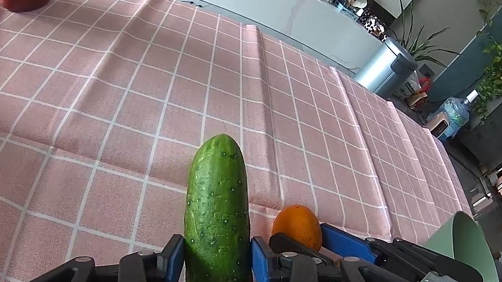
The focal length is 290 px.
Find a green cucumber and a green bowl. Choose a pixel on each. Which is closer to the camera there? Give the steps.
Green cucumber: pixel (217, 223), depth ~ 13.9 cm
Green bowl: pixel (460, 238), depth ~ 27.2 cm
Depths: 13.9 < 27.2
Closer: green cucumber
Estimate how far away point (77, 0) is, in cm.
29.9
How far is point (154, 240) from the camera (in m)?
0.183
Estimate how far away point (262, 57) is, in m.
0.378
